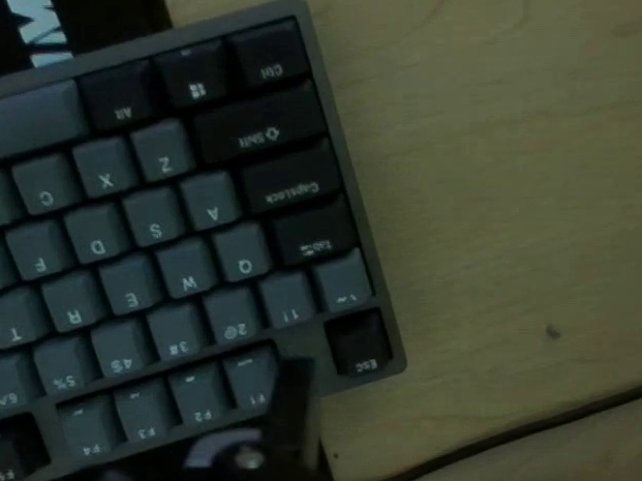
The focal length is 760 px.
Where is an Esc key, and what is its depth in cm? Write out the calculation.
Pixel: (358, 340)
Opposite edges: (351, 316), (368, 376)
Apparent size = √((368 − 351)² + (376 − 316)²) = 62 px
True size ≈ 2.2 cm
Depth = focal length × true size / apparent size = 760 × 2.2 / 62 = 27.0 cm
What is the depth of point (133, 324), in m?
0.252
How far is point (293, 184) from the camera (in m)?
0.251
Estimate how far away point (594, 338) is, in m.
0.317
